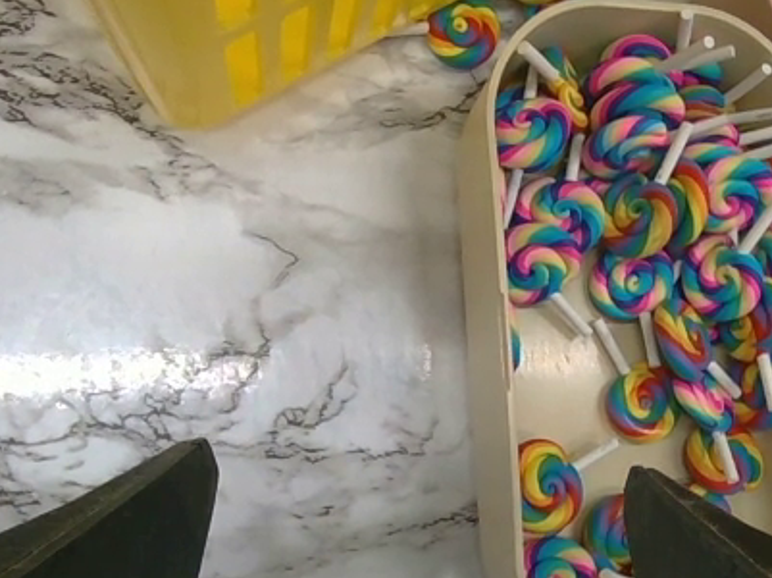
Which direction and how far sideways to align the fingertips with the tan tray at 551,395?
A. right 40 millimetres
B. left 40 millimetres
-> A
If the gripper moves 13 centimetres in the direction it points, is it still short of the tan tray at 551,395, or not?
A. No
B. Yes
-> A
